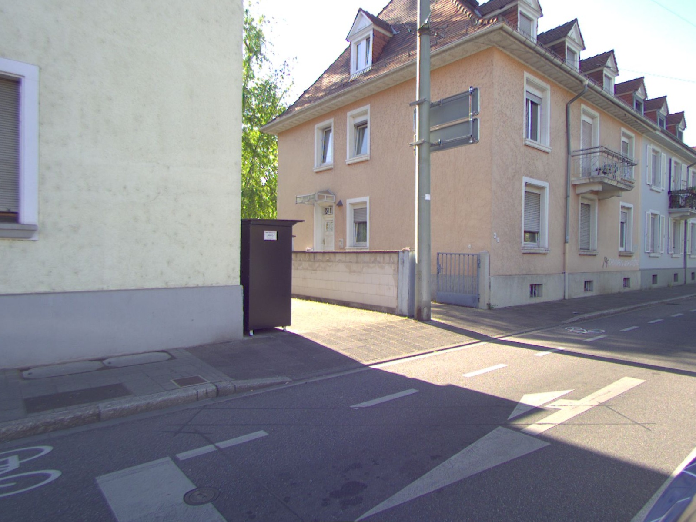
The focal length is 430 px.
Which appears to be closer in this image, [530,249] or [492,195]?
[492,195]

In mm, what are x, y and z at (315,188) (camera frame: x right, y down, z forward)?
(-1402, -3022, 18583)

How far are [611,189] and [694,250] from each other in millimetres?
14729

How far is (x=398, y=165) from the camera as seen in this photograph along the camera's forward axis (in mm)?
14793

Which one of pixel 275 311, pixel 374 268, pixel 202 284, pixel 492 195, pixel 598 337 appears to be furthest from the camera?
pixel 492 195

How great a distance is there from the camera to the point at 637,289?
18.8 m

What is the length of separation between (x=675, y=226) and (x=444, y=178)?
1812 centimetres

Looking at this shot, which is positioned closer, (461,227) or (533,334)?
(533,334)

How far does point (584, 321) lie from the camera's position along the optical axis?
34.7 feet

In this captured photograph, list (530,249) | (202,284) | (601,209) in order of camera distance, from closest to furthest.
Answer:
(202,284)
(530,249)
(601,209)

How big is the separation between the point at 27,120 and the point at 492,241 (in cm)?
1060

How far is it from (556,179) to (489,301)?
545 cm

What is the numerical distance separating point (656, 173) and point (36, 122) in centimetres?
2598

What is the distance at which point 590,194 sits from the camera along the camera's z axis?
16400mm

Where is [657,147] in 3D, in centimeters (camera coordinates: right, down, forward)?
(1588, -560, 2209)

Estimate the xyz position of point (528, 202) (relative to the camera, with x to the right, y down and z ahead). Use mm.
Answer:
(5752, -1798, 13712)

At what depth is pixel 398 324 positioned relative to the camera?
883 cm

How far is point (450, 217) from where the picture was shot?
43.3 feet

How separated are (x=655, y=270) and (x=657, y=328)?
47.8 feet

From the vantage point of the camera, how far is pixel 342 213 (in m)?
17.1

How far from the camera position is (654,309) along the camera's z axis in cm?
1295

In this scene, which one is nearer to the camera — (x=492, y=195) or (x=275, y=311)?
(x=275, y=311)

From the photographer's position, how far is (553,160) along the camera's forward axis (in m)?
14.3
